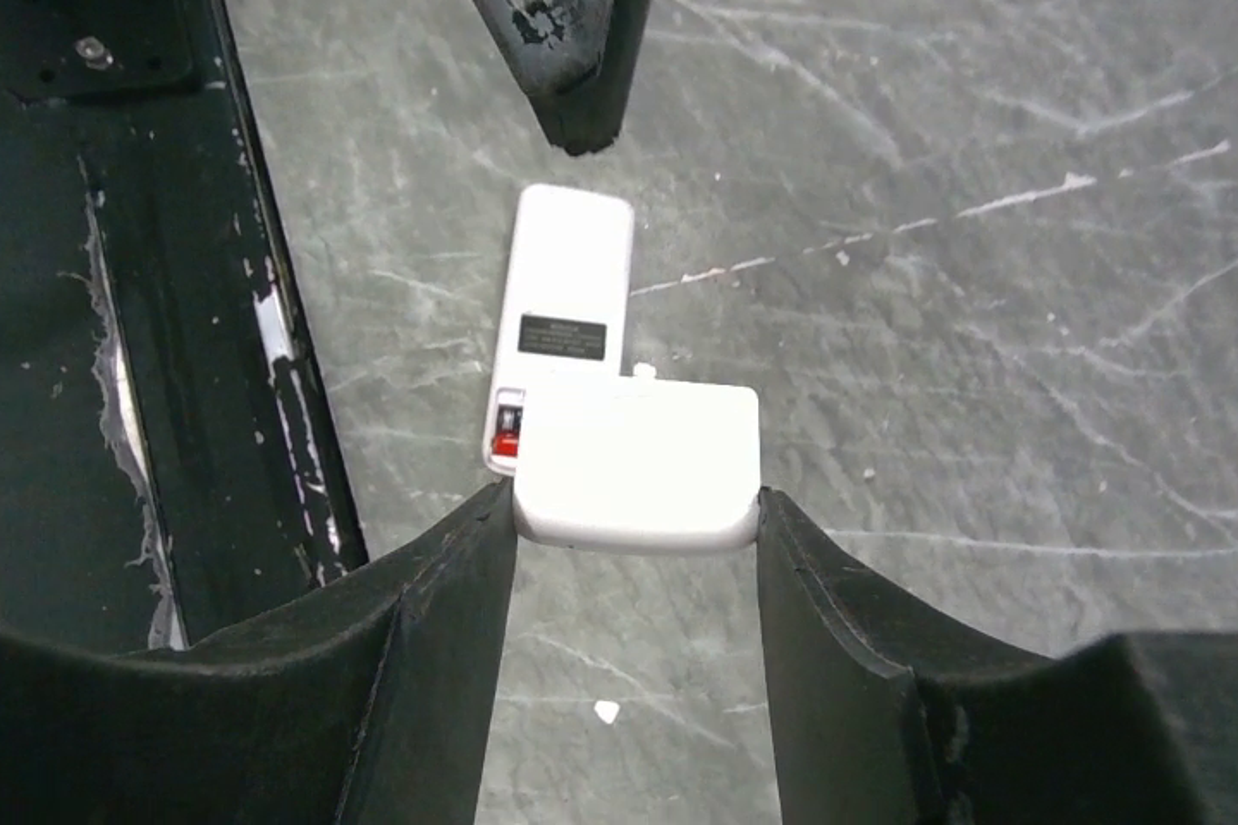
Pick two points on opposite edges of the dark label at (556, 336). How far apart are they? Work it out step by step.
Real size ≈ 3.7 cm
Endpoints: (519, 332), (604, 343)
Apparent size = √((604 - 519)² + (343 - 332)²) = 86 px
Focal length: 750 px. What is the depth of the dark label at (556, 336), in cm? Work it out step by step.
Depth = focal length × real size / apparent size = 750 × 3.7 / 86 = 32.3 cm
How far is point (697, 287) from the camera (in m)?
0.361
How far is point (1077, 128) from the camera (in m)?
0.440
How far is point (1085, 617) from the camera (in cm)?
36.1
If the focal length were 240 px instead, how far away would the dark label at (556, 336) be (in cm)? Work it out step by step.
Depth = focal length × real size / apparent size = 240 × 3.7 / 86 = 10.3 cm
